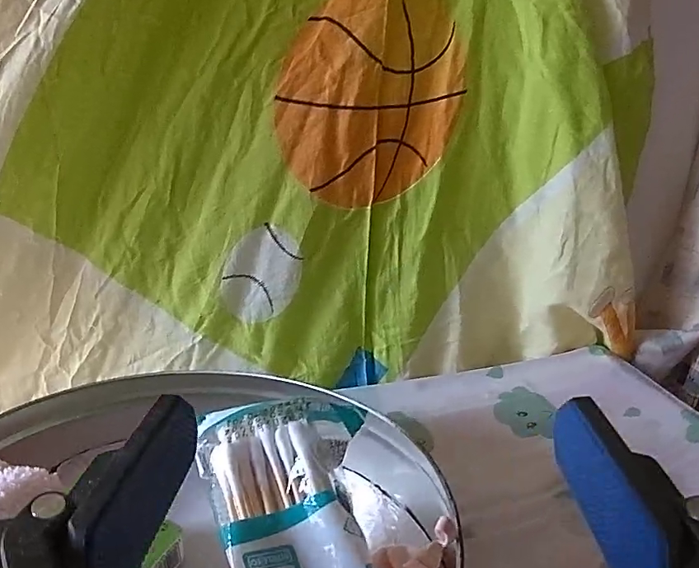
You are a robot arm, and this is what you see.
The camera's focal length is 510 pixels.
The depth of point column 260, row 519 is 15.4 cm.
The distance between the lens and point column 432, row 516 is 21.1 cm.
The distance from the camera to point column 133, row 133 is 31.5 cm.
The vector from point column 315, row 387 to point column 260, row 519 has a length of 11.2 cm.
